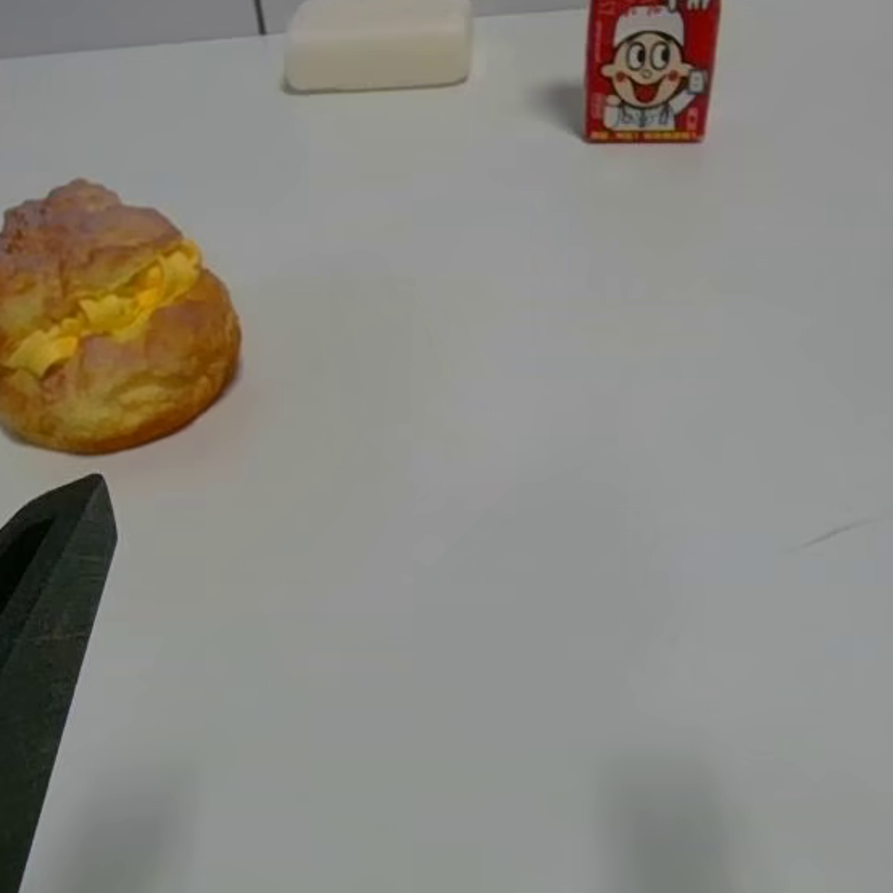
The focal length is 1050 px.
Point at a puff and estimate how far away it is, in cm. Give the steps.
Location: (100, 307)
Endpoints: (45, 198), (149, 441)
Apparent size = sqrt((149 - 45)**2 + (441 - 198)**2) = 264 px
Actual size ~ 7.6 cm
Distance = focal length * actual size / apparent size = 1050 * 7.6 / 264 = 30.2 cm
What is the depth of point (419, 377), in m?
0.322
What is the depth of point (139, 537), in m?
0.273
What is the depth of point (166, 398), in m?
0.299
